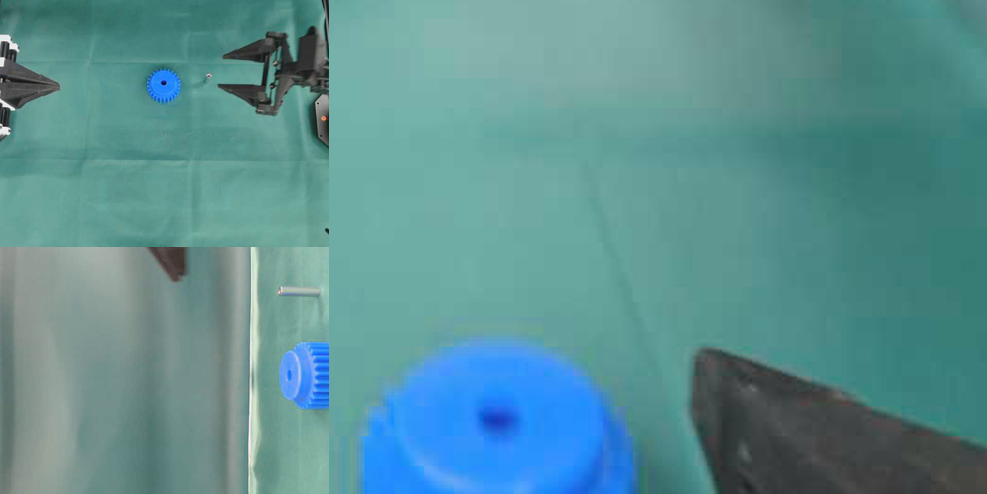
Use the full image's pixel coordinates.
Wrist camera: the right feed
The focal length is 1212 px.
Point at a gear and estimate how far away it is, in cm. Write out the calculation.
Position in the image: (498, 476)
Edges: (359, 480), (635, 480)
Size in pixels = 635 - 359 = 276 px
Physical size ≈ 7.9 cm
Depth = focal length · physical size / size in pixels = 1212 · 7.9 / 276 = 34.7 cm
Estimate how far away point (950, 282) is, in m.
0.456
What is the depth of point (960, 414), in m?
0.405
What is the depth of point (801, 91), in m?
0.549
